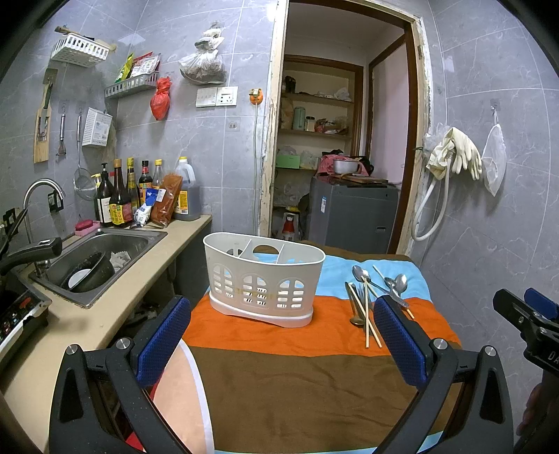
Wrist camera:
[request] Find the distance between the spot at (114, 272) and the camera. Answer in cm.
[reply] 50.5 cm
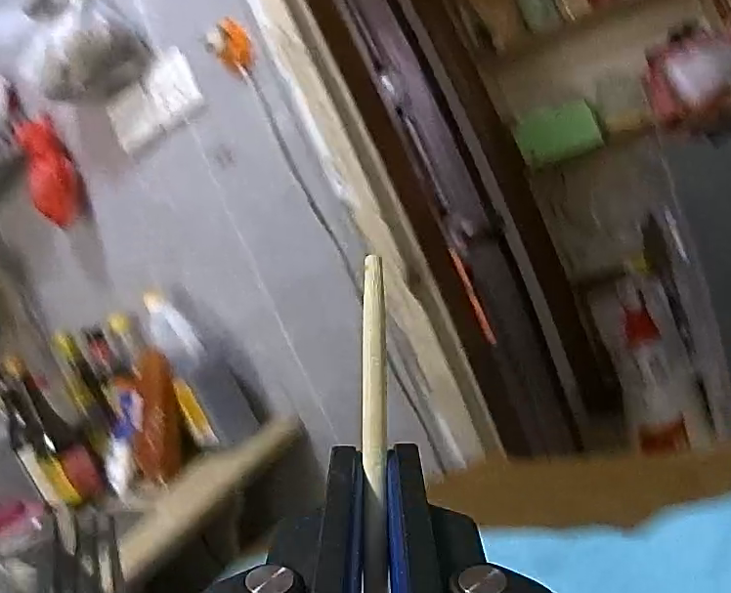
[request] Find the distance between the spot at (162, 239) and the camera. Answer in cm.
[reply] 88.9 cm
